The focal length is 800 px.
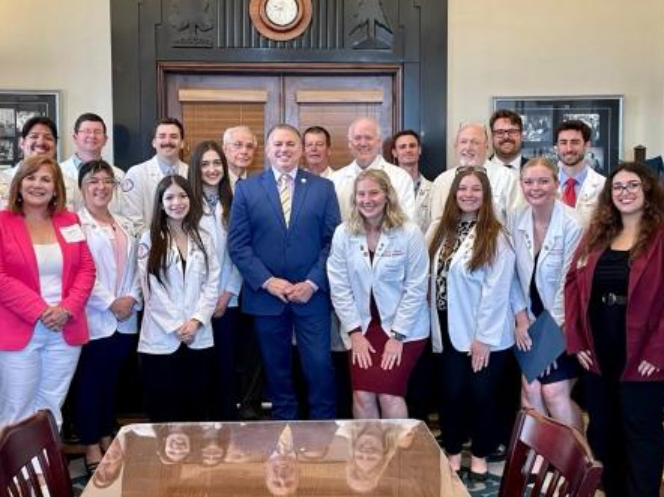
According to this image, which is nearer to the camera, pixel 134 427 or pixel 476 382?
pixel 134 427

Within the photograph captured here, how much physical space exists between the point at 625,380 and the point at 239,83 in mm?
3317

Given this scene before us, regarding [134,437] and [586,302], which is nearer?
[134,437]

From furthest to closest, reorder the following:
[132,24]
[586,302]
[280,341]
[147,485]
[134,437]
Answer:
[132,24]
[280,341]
[586,302]
[134,437]
[147,485]

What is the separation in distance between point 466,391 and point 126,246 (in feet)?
5.43

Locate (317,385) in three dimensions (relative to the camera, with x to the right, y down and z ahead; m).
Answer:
(-0.07, 0.63, 3.75)

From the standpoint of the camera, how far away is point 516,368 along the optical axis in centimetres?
427

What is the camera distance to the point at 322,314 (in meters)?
3.74

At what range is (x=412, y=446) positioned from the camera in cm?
192

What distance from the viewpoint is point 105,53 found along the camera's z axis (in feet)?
17.1

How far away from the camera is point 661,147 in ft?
18.6

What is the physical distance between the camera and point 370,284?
139 inches

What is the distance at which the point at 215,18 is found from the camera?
5238 mm

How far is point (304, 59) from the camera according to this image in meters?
5.34

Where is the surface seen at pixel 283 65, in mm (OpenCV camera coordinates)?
(-326, -1221, 5341)

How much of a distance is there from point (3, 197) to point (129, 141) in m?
1.74

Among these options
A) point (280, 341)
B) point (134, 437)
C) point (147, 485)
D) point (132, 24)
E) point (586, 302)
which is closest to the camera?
point (147, 485)

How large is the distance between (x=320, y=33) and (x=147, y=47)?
3.75 feet

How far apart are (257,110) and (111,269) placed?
2.23 m

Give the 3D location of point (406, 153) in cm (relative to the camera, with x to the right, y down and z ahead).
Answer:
(42, -54, 463)

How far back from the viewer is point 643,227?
10.1 feet

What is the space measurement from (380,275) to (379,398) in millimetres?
570

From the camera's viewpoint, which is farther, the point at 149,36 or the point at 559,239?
the point at 149,36
